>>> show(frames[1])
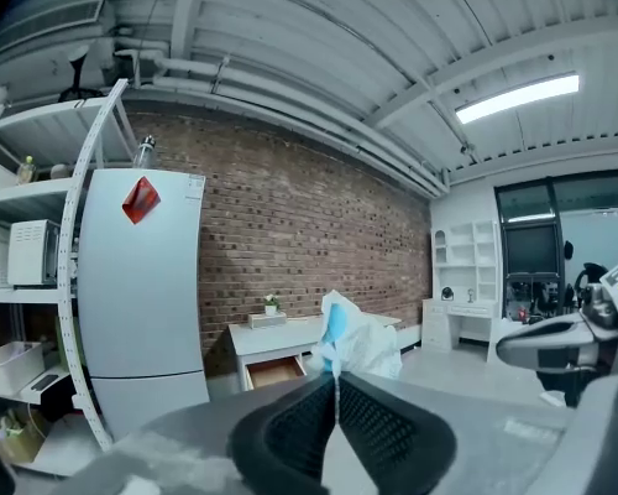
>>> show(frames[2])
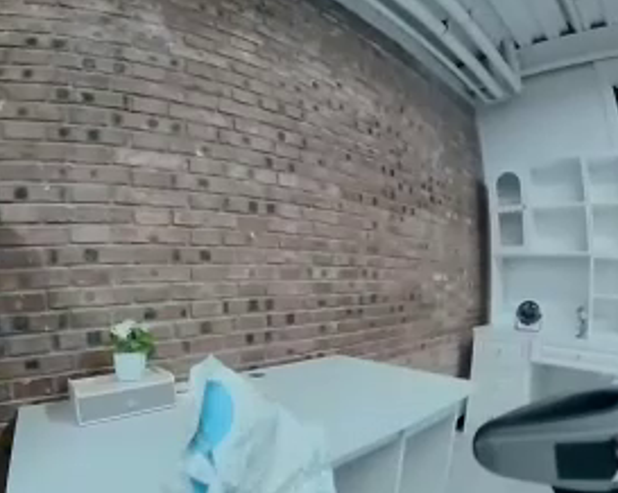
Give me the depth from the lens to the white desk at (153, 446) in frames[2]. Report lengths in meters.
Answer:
0.51 meters
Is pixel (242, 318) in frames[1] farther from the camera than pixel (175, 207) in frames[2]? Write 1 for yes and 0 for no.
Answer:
1
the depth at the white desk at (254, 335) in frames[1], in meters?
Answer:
1.00 meters
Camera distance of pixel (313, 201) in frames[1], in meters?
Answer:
1.77 meters
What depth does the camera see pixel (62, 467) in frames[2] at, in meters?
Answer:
0.38 meters
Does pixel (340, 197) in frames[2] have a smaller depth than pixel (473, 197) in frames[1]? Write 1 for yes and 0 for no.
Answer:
1
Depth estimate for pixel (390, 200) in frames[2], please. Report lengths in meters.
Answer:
1.83 meters
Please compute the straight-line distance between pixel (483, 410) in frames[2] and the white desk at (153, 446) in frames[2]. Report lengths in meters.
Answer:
2.29 meters
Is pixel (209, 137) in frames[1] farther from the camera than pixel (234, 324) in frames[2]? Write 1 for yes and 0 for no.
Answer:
1
